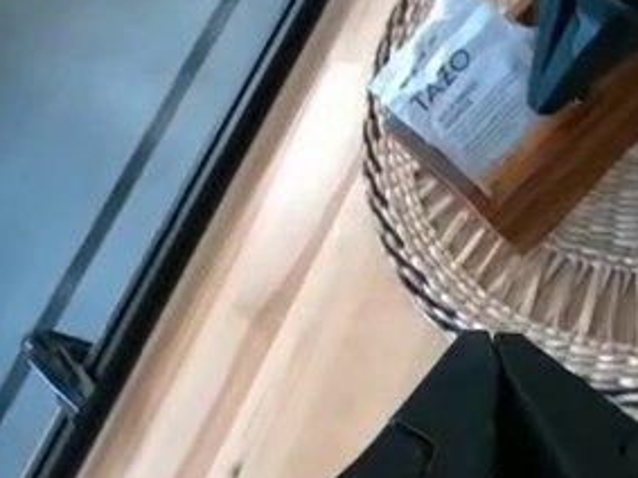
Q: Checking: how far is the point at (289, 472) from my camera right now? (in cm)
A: 38.9 cm
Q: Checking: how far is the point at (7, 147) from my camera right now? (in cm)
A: 244.3 cm
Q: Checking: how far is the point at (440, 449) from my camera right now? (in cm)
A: 6.8 cm
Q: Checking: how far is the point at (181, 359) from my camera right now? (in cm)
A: 46.5 cm
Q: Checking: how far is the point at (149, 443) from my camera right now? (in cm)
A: 45.2 cm
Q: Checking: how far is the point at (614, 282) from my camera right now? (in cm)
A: 32.5 cm
